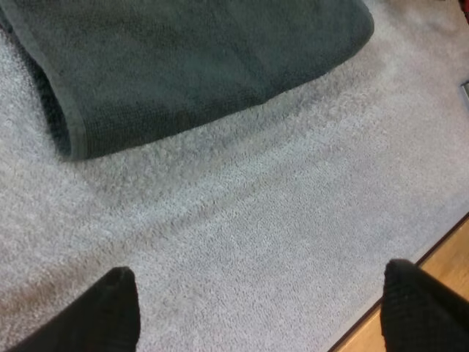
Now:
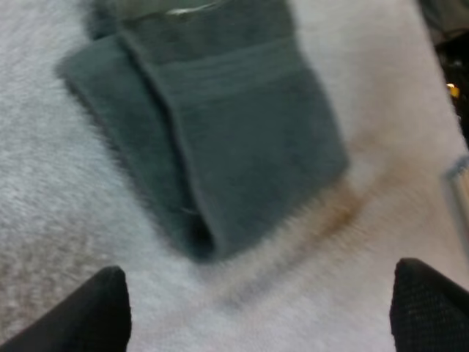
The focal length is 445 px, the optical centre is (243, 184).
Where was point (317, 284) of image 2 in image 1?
[346, 163]
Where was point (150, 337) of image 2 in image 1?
[216, 176]
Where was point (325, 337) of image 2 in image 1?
[354, 203]
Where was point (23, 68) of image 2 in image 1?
out of view
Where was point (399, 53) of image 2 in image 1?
out of view
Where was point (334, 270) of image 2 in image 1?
[360, 154]
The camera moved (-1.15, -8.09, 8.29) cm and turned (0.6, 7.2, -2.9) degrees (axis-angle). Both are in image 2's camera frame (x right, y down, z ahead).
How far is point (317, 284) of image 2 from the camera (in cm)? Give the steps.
Same point in image 1: (346, 163)
Lens distortion: small
Without the rotation = (346, 163) rotated by (-0.6, -7.2, 2.9) degrees = (289, 172)
Shift in y = 172 - 284 = -112 px
Pixels from centre = 172 - 184 = -12 px
Depth = (focal length × move down - pixels from centre × move ahead) / shift = (445 × (-8.09) - (-12) × 8.29) / (-112) = (-3600.05 - (-99.48)) / (-112) = -3500.57 / (-112) = 31.3 cm
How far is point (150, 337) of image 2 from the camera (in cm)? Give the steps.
Same point in image 1: (216, 176)
Lens distortion: small
Without the rotation = (216, 176) rotated by (-0.6, -7.2, 2.9) degrees = (160, 178)
Shift in y = 178 - 337 = -159 px
Pixels from centre = 178 - 184 = -6 px
Depth = (focal length × move down - pixels from centre × move ahead) / shift = (445 × (-8.09) - (-6) × 8.29) / (-159) = (-3600.05 - (-49.74)) / (-159) = -3550.31 / (-159) = 22.3 cm
